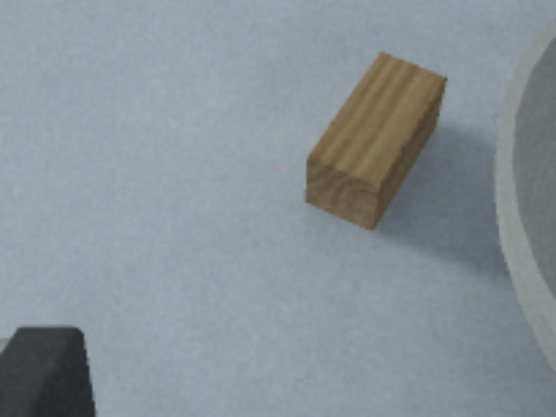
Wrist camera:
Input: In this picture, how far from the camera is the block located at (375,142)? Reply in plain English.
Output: The camera sees the block located at (375,142) at a depth of 19.2 cm.
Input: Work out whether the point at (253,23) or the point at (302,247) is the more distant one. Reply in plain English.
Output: From the camera's viewpoint, the farther of the point at (253,23) and the point at (302,247) is the point at (253,23).
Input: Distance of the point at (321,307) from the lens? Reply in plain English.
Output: The z-distance from the camera to the point at (321,307) is 18.7 cm.
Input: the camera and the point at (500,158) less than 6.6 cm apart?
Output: no
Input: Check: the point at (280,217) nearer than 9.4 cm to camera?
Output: no
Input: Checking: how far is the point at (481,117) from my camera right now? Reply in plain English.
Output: The point at (481,117) appears at a camera distance of 22.0 cm.
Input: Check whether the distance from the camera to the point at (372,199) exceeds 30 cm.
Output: no
